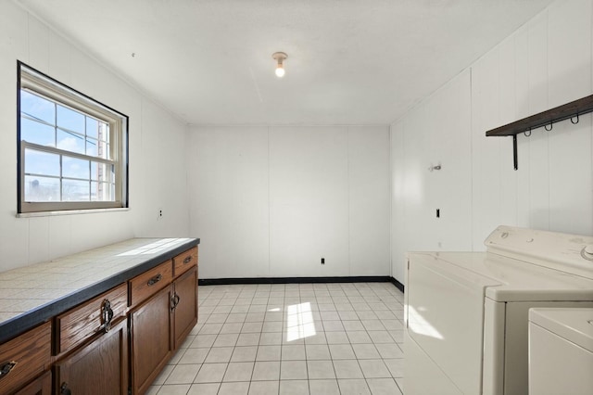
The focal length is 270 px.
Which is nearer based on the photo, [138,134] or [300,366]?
[300,366]

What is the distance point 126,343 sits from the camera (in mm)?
1537

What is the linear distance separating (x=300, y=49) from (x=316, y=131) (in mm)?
2184

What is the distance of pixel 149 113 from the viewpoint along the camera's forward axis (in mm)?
3014

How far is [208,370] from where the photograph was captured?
209 cm

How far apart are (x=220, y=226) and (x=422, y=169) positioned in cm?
300

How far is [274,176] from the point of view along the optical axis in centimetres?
419

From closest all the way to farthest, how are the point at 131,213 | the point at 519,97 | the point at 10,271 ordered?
the point at 10,271
the point at 519,97
the point at 131,213

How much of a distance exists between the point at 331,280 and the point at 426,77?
3.06m

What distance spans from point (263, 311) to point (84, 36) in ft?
9.91

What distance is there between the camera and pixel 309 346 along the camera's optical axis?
2.41 metres

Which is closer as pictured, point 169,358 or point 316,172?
point 169,358

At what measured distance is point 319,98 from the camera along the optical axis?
309cm

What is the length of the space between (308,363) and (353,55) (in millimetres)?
2517

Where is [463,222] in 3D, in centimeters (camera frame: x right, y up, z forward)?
(151, -23, 239)

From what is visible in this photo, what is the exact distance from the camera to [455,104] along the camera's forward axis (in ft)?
8.20

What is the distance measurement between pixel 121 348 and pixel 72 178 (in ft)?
4.39

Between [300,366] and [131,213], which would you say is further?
[131,213]

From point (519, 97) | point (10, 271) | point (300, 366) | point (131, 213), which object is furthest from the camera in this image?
point (131, 213)

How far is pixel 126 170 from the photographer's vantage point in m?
2.56

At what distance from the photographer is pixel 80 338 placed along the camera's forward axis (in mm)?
1190

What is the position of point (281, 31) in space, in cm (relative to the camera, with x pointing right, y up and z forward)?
(-10, 113, 181)

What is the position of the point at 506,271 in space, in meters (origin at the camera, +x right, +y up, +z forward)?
(1.02, -0.36, 1.29)
